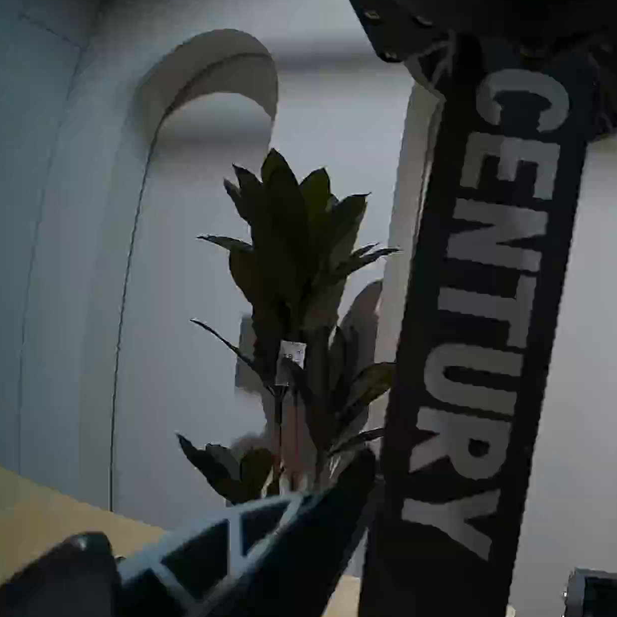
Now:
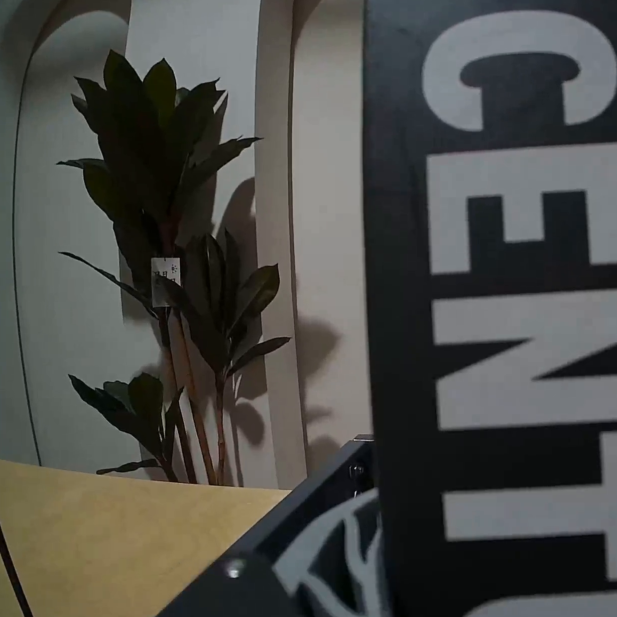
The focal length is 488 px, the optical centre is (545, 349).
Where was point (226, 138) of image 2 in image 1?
[362, 243]
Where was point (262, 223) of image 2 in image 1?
[384, 324]
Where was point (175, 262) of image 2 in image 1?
[301, 347]
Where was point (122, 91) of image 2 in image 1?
[280, 189]
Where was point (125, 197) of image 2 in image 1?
[268, 284]
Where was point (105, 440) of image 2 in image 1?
[193, 495]
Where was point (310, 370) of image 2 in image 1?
hidden
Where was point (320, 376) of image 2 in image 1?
hidden
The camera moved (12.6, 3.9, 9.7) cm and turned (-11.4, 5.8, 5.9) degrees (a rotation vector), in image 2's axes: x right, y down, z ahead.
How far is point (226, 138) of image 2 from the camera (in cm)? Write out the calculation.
In image 1: (362, 243)
Lens distortion: too large to triangulate
Depth by eye ≈ 124.6 cm
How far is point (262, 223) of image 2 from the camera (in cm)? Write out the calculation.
In image 1: (384, 324)
Lens distortion: too large to triangulate
Depth by eye ≈ 132.5 cm
